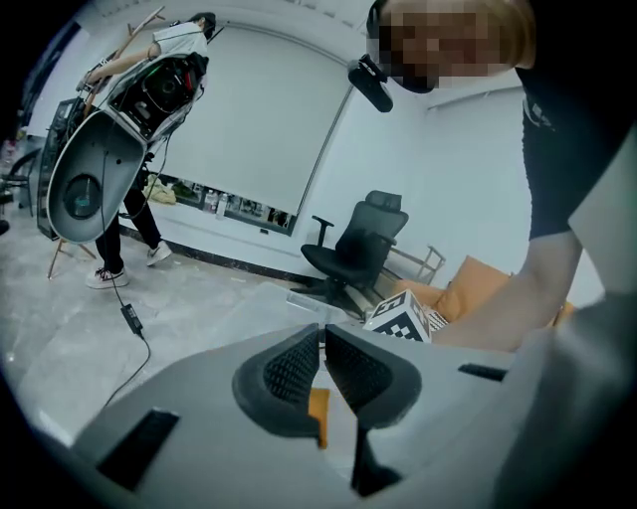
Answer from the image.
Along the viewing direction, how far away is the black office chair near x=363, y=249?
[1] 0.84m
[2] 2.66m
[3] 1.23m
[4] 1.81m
3
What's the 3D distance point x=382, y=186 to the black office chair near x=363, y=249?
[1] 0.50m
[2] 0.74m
2
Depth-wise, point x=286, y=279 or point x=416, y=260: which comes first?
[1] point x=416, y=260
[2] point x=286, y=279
1
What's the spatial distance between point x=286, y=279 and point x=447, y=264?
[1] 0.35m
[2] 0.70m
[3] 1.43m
3
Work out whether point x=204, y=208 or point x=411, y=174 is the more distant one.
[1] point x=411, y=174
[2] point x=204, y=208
1
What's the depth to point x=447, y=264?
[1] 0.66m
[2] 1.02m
2
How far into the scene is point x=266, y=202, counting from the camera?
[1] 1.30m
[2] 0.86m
1
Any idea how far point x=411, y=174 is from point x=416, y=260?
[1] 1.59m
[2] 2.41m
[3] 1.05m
3
